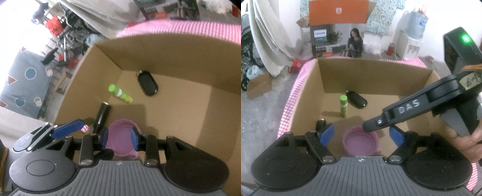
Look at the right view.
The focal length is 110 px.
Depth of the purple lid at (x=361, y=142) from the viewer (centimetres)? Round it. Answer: It's about 21 centimetres away.
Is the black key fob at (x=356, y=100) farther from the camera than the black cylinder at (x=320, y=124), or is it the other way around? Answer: I think the black key fob.
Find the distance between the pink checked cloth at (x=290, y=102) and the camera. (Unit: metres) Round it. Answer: I'd say 0.27 metres.
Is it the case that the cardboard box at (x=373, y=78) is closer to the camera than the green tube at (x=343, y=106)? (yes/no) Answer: No.
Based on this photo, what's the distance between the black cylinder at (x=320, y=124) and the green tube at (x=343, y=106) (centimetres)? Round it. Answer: 6 centimetres or so.
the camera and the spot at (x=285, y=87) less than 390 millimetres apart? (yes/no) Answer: No.
